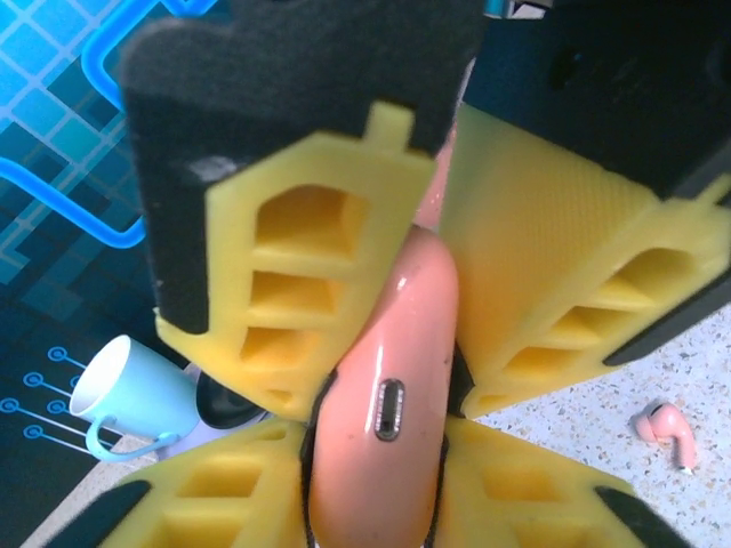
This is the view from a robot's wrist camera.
Q1. point x=89, y=289 further from lens than point x=415, y=301
(yes/no)
A1. yes

Q2. point x=93, y=96 further from lens than the salmon-pink charging case at x=385, y=389
(yes/no)
A2. yes

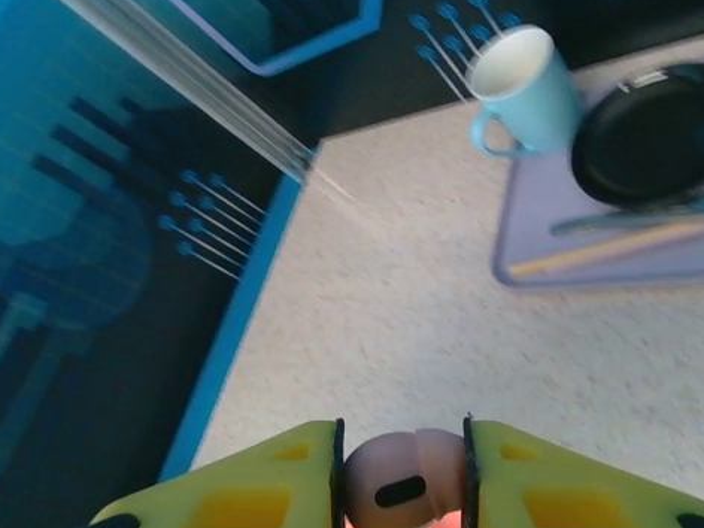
Q3. the pink bud at x=397, y=488 further from lens than the pale blue mug at x=528, y=90
(yes/no)
A3. no

Q4. point x=130, y=93 further from lens than the lilac tray at x=618, y=254
(yes/no)
A4. yes

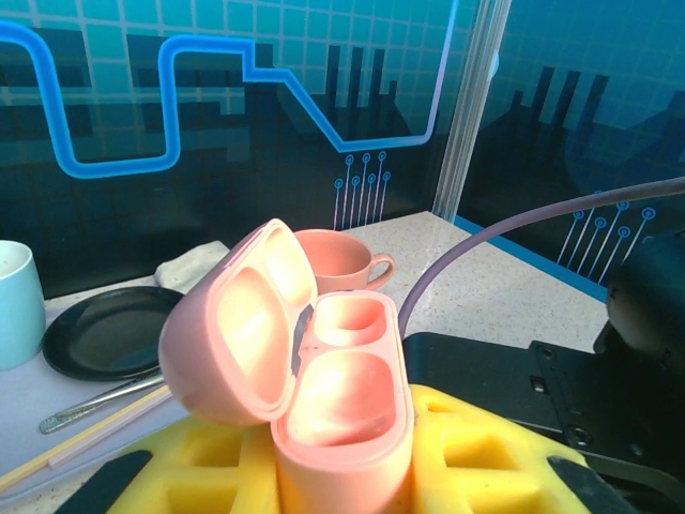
Q5. point x=67, y=230 further from lens than the open salmon-pink pebble-shaped charging case at x=343, y=396
(yes/no)
A5. yes

Q6. point x=381, y=366 further from lens than point x=441, y=133
(yes/no)
A6. no

